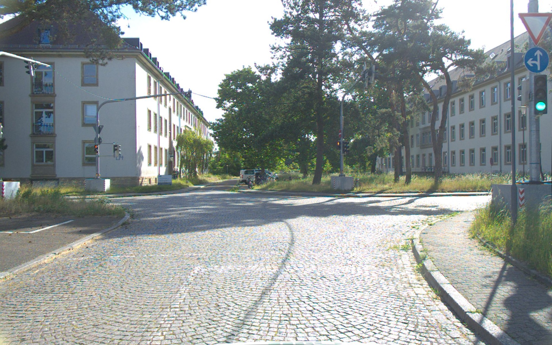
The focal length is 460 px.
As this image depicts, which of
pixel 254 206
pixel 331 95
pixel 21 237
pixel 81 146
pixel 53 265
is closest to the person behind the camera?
pixel 53 265

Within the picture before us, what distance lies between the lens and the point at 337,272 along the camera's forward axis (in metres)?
7.24

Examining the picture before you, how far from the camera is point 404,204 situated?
2160 centimetres

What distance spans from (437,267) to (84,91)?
1649 inches

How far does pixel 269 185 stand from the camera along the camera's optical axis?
39367 mm

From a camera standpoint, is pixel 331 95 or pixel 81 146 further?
pixel 81 146

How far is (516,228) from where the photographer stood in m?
8.42

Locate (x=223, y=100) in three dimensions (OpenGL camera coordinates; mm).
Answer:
(-6513, 7499, -52724)

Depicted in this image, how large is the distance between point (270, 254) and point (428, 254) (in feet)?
9.22

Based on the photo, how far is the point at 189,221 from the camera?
14550 millimetres

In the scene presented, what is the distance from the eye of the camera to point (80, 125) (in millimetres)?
42744

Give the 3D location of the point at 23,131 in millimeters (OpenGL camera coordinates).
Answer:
(-23479, 3357, -42395)

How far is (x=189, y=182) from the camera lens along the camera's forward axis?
171 feet

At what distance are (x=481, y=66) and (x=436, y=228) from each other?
22.1 meters

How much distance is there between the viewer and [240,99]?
52.5 metres

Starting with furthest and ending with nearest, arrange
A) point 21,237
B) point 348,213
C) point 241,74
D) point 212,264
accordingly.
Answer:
point 241,74, point 348,213, point 21,237, point 212,264

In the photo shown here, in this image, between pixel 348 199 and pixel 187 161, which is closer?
pixel 348 199

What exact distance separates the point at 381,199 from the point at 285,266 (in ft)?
58.4

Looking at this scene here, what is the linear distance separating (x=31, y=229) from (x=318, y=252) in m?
8.02

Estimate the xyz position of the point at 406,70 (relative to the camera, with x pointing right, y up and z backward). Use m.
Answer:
(8.32, 6.24, -30.71)

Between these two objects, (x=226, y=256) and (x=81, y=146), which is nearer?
(x=226, y=256)

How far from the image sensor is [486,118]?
58.2 metres

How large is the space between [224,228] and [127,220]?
386cm
